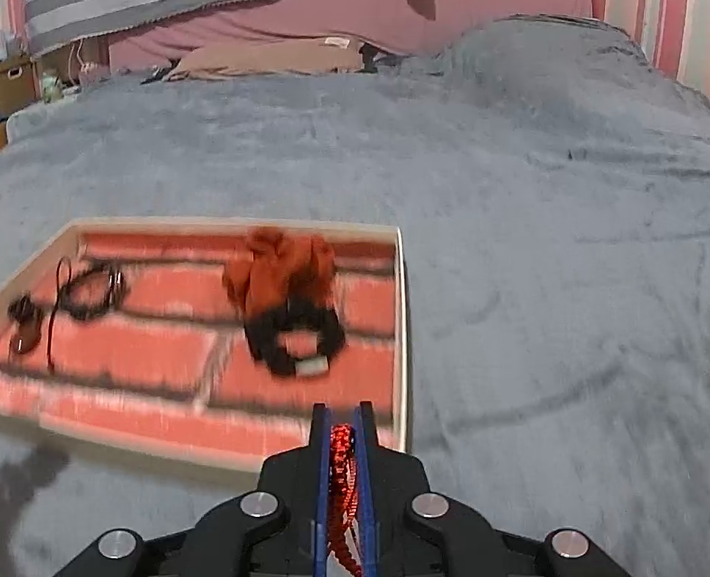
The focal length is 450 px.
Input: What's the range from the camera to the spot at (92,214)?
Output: about 0.487 metres
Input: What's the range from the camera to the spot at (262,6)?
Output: about 1.456 metres
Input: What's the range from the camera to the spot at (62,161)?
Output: about 0.672 metres
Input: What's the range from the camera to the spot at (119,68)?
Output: about 1.539 metres
